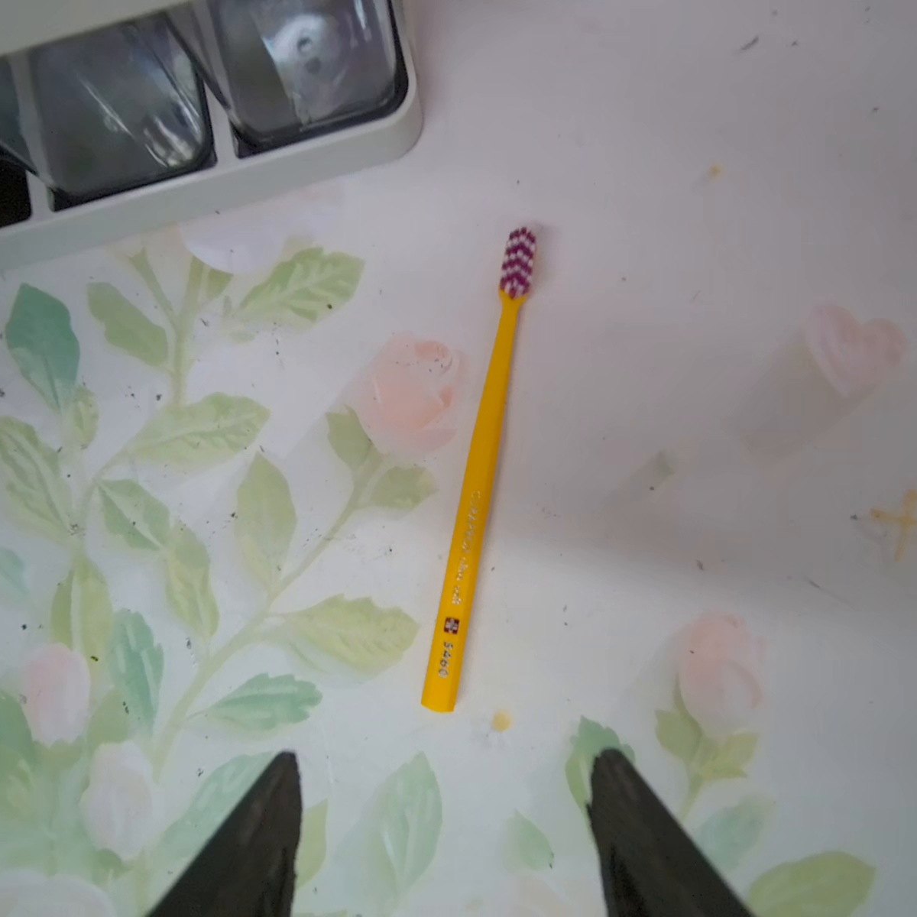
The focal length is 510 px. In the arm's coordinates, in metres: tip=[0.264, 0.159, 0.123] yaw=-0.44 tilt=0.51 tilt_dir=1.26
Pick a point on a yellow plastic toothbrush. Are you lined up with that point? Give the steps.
Yellow plastic toothbrush: at (455, 606)
Where the gripper would land: (467, 630)
Error right in the image ≈ -0.005 m
Error up in the image ≈ 0.009 m
Image right, in the arm's axes = (cos(yaw), sin(yaw)) = (cos(-0.44), sin(-0.44)) = (0.905, -0.426)
Image up, in the arm's axes = (-sin(yaw), cos(yaw)) = (0.426, 0.905)
Move = error right × image right + error up × image up = -0.005 × (0.905, -0.426) + 0.009 × (0.426, 0.905) = (-0.001, 0.010) m
Goal = tip + move = (0.264, 0.159) + (-0.001, 0.010) = (0.263, 0.169) m
Distance to move = √((-0.001)² + 0.010²) = 0.010 m
Lined up (within 0.02 m)? 0.010 < 0.02, so yes
